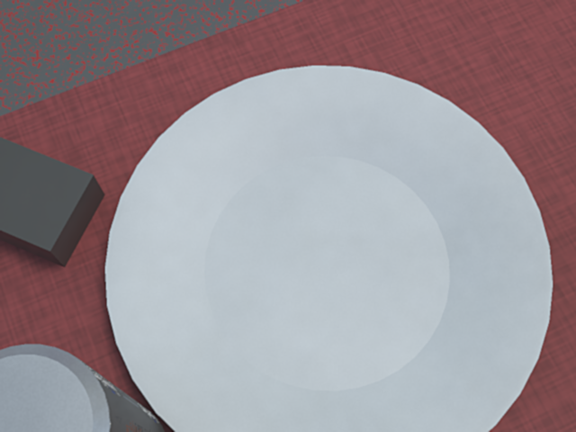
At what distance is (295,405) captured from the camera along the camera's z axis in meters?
0.358

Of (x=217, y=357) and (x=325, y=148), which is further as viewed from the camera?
(x=325, y=148)

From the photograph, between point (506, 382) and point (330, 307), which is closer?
point (506, 382)

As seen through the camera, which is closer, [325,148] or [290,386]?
[290,386]

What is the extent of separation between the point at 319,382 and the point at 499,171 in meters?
0.137

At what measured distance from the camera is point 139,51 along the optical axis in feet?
4.934

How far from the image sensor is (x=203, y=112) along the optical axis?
40.0 centimetres

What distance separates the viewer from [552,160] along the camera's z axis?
1.345 feet

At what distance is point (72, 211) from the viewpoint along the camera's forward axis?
37.3 centimetres

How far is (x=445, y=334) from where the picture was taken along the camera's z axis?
37.1 centimetres

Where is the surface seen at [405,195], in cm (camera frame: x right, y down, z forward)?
(6.0, -1.0, 39.9)

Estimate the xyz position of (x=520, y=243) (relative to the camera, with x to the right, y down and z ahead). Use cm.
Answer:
(11.2, 1.3, 37.7)

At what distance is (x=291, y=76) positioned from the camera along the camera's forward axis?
408 millimetres

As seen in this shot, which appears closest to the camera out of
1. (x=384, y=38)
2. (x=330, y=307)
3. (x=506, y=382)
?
(x=506, y=382)

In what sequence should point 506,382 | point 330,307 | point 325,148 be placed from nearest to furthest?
point 506,382
point 330,307
point 325,148

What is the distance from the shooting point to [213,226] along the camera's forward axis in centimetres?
39.3

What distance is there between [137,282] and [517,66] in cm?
23.7

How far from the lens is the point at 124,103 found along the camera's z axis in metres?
0.423

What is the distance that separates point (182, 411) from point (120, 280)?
6.9cm

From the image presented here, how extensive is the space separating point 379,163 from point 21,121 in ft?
0.634

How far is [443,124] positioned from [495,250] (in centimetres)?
7.0

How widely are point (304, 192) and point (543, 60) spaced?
155 mm

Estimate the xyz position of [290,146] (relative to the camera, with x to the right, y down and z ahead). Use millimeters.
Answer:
(1, -36, 406)
